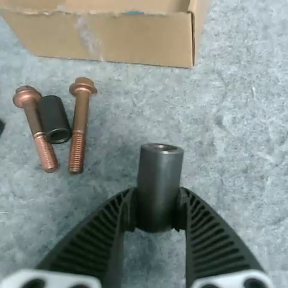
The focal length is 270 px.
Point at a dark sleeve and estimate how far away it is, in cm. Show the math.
Position in the image: (160, 171)
Opposite edges: (136, 185), (178, 190)
Apparent size = sqrt((178 - 136)**2 + (190 - 185)**2) = 42 px
Actual size ~ 1.8 cm
Distance = focal length * actual size / apparent size = 270 * 1.8 / 42 = 11.6 cm
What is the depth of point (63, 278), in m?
0.071
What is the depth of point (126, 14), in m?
0.183
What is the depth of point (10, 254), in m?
0.167
